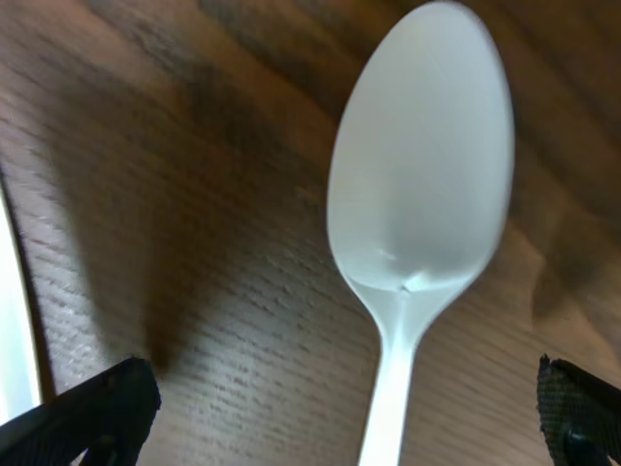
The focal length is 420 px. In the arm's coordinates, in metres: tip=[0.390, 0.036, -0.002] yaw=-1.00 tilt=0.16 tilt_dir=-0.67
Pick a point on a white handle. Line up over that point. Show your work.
White handle: at (386, 416)
Going straight down, the gripper lands at: (333, 347)
Offset right in the picture ~ 0.014 m
Offset up in the picture ~ -0.024 m
Picture right, in the arm's axes = (cos(yaw), sin(yaw)) = (cos(-1.00), sin(-1.00)) = (0.540, -0.841)
Picture up, in the arm's axes = (-sin(yaw), cos(yaw)) = (0.841, 0.540)
Move = offset right * picture right + offset up * picture up = 0.014 * (0.540, -0.841) + (-0.024) * (0.841, 0.540) = (-0.013, -0.025) m
Target = tip + move = (0.390, 0.036) + (-0.013, -0.025) = (0.377, 0.011) m
Distance to move = sqrt((-0.013)**2 + (-0.025)**2) = 0.028 m
Lined up before the move (within 0.02 m)? 0.028 >= 0.02, so no
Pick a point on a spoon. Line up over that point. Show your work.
Spoon: at (423, 159)
Going straight down, the gripper lands at: (333, 347)
Offset right in the picture ~ 0.017 m
Offset up in the picture ~ 0.049 m
Picture right, in the arm's axes = (cos(yaw), sin(yaw)) = (cos(-1.00), sin(-1.00)) = (0.540, -0.841)
Picture up, in the arm's axes = (-sin(yaw), cos(yaw)) = (0.841, 0.540)
Move = offset right * picture right + offset up * picture up = 0.017 * (0.540, -0.841) + 0.049 * (0.841, 0.540) = (0.050, 0.012) m
Target = tip + move = (0.390, 0.036) + (0.050, 0.012) = (0.440, 0.048) m
Distance to move = sqrt(0.050**2 + 0.012**2) = 0.051 m
Lined up before the move (within 0.02 m)? 0.051 >= 0.02, so no
